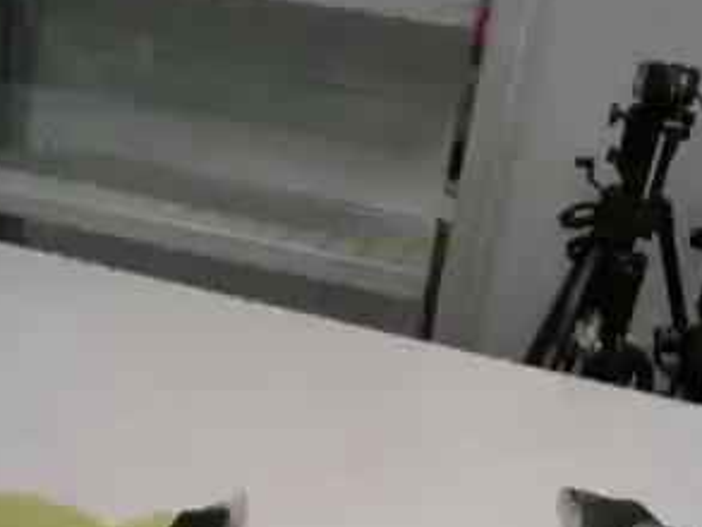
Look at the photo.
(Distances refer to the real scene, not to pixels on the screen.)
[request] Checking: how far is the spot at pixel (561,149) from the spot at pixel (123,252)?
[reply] 0.878 meters
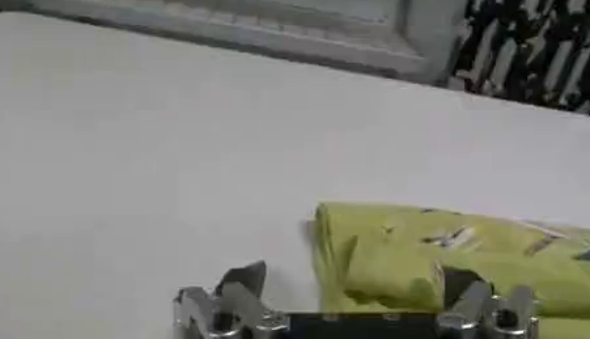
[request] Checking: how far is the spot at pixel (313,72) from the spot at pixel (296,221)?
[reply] 0.323 meters
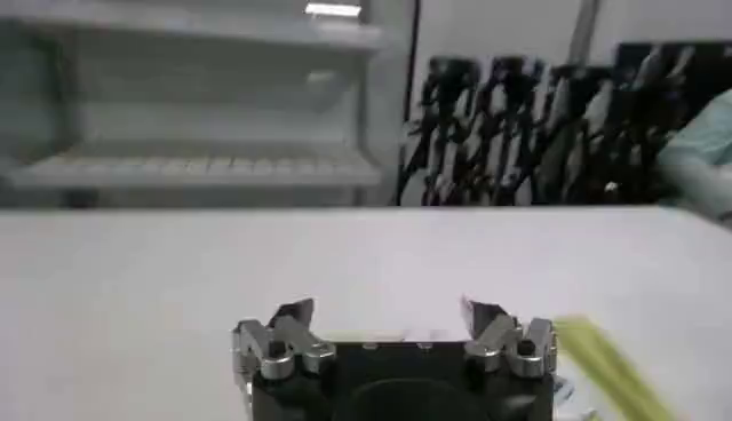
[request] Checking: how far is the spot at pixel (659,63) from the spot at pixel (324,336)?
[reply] 1.959 meters
